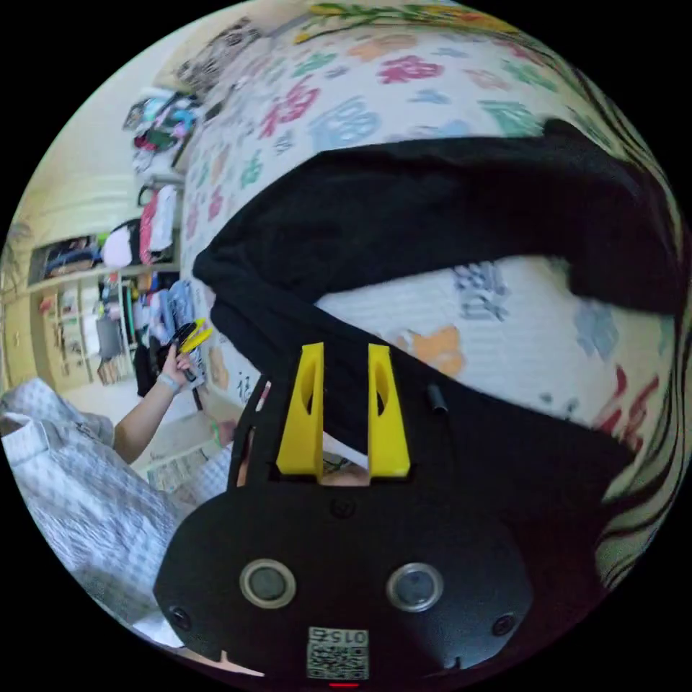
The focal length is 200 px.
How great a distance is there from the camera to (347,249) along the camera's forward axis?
254 millimetres

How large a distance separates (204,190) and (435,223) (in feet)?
2.866

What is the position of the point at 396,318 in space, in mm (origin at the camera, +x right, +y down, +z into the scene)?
(63, -40, 259)

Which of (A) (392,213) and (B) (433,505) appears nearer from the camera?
(B) (433,505)

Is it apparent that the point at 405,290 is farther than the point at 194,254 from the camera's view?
No

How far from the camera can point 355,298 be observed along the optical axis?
0.280 metres

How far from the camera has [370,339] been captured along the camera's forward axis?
0.901ft

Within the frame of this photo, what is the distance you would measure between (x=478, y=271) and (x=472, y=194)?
0.089m

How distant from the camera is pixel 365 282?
261 millimetres

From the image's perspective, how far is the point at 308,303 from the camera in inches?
12.51

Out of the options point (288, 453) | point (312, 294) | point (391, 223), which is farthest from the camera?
point (312, 294)

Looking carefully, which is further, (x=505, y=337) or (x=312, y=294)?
(x=312, y=294)

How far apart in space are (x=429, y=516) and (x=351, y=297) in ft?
0.886

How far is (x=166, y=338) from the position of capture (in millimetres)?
614

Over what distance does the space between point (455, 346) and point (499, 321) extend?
6.1 centimetres

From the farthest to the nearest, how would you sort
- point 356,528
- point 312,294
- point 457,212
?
1. point 312,294
2. point 457,212
3. point 356,528

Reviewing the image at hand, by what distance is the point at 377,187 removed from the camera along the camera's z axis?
206 millimetres

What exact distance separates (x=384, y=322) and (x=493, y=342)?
0.141 metres

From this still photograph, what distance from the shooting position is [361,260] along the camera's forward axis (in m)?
0.250

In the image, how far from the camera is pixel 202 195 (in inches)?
20.93

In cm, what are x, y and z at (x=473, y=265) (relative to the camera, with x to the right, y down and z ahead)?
(14.0, -9.4, 19.2)

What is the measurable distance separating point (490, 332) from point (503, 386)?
68 mm

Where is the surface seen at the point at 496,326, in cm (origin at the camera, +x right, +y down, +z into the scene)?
(17.0, -2.6, 19.6)
